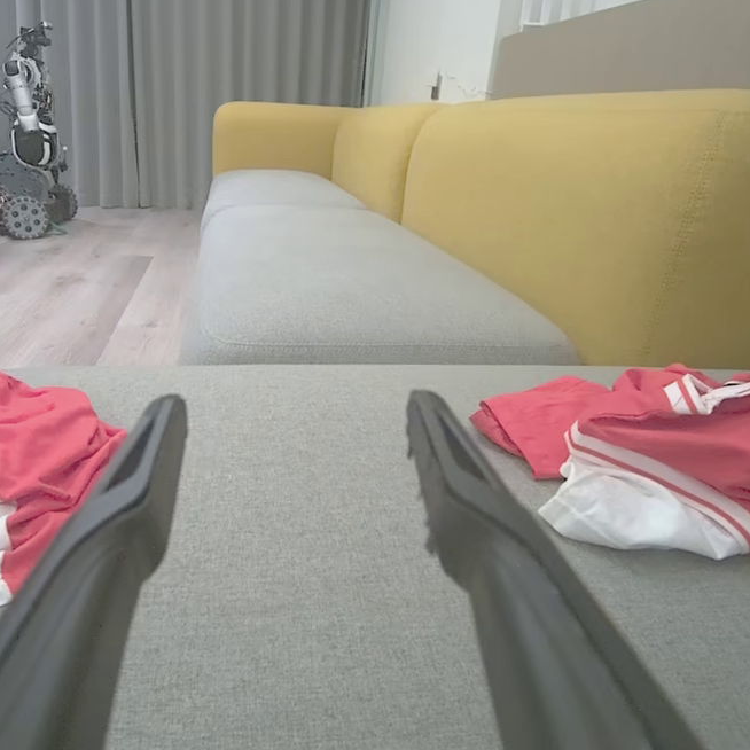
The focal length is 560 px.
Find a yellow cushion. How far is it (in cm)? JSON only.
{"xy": [662, 212], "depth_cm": 71.2}
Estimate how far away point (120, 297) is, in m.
1.917
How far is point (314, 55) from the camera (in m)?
3.458
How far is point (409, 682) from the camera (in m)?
0.253
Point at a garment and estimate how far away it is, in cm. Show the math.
Position in the image: (708, 467)
Edge pixels: (685, 549), (688, 369)
Size in pixels = sqrt((688 - 685)^2 + (549 - 369)^2) = 180 px
Physical size ≈ 11.0 cm
Distance = focal length * physical size / size in pixels = 560 * 11.0 / 180 = 34.2 cm
